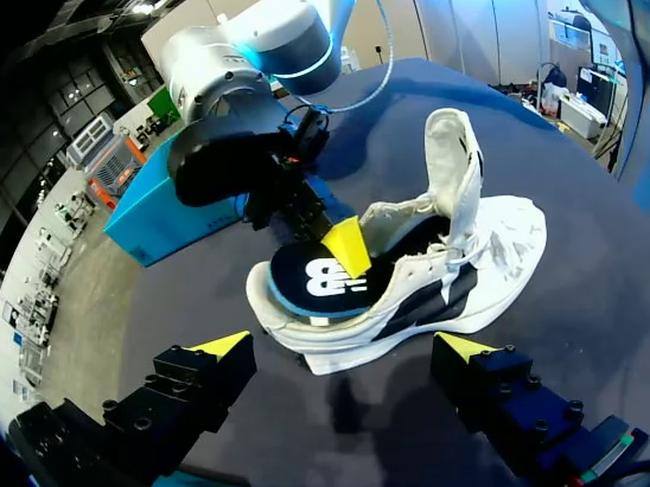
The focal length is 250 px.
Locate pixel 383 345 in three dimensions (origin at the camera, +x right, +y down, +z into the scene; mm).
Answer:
(50, 90, 202)

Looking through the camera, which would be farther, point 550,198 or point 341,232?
point 550,198

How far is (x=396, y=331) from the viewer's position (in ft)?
0.583

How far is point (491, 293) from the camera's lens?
170 mm

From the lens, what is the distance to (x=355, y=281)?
16.8 centimetres

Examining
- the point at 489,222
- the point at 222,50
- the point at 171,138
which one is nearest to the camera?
the point at 489,222

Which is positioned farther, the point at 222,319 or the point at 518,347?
the point at 222,319

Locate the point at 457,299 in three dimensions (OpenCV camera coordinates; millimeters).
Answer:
(101, 43, 170)

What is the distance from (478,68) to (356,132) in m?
2.233

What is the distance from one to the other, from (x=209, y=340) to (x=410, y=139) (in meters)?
0.458

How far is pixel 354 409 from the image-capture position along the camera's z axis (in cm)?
19.4

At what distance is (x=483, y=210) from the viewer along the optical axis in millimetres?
177

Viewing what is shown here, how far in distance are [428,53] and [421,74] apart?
1.505 meters

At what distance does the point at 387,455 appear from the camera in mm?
156

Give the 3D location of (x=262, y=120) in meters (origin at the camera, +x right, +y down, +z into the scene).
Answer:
(-0.049, -0.094, 0.172)

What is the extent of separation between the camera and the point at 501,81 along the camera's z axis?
1.632 metres

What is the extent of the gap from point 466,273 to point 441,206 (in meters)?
0.054

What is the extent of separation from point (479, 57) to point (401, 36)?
0.807 meters

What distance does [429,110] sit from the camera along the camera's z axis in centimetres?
44.8

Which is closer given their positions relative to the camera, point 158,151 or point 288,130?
point 288,130

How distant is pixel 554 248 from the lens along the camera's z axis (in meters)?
0.198

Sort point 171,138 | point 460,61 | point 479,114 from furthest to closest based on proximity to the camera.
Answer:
point 460,61
point 171,138
point 479,114

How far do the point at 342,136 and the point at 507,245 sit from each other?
16.21 inches
